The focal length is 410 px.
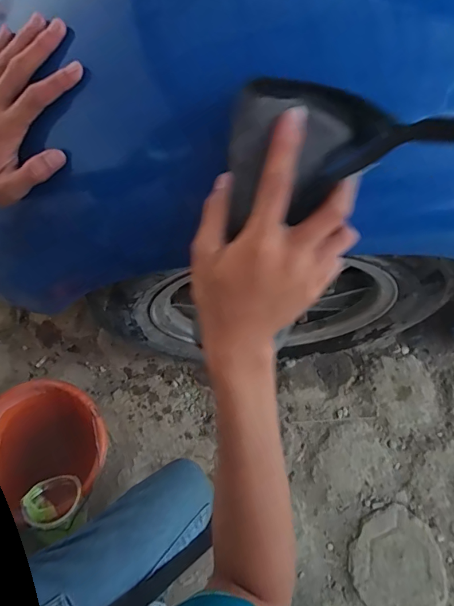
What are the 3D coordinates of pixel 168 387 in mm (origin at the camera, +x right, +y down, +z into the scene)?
(-135, 193, 952)

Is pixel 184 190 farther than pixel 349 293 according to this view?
No

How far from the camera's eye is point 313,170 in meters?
0.276

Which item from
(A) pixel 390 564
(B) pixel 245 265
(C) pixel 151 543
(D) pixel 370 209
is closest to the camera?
(B) pixel 245 265

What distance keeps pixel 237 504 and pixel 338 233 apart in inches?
9.51

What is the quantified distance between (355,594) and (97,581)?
53.1 cm

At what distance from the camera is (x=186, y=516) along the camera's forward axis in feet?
2.071

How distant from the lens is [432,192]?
43.4 cm

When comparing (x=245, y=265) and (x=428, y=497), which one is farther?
(x=428, y=497)

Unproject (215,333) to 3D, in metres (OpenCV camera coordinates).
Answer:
(-0.009, 0.023, 0.315)

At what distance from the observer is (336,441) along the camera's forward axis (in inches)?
36.15

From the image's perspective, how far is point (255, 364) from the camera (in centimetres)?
33.2

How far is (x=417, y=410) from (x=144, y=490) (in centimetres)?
64.1

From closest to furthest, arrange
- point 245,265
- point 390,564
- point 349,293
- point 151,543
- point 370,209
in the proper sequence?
point 245,265 < point 370,209 < point 151,543 < point 349,293 < point 390,564

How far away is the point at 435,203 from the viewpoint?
0.440 m

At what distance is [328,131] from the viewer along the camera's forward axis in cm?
26.8

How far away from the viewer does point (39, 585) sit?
55.8 centimetres

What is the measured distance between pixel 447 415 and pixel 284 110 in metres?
0.917

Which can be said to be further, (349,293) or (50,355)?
(50,355)

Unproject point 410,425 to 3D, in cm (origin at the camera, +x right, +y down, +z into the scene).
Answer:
(41.4, 27.7, 93.8)

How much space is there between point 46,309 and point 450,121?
1.911ft

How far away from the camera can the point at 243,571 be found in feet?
1.140

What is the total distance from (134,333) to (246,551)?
45.4cm
